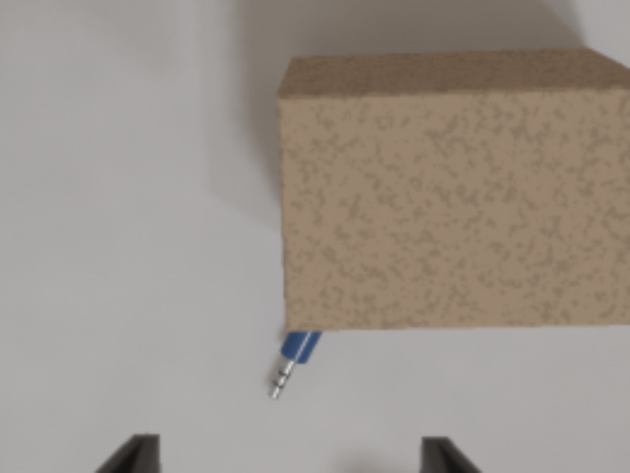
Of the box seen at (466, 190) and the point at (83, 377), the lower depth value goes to the box seen at (466, 190).
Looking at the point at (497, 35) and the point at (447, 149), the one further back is the point at (497, 35).
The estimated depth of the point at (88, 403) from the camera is 31.9 cm.
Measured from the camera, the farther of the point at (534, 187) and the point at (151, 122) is the point at (151, 122).
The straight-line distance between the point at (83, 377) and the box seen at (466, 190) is 14.2 cm.
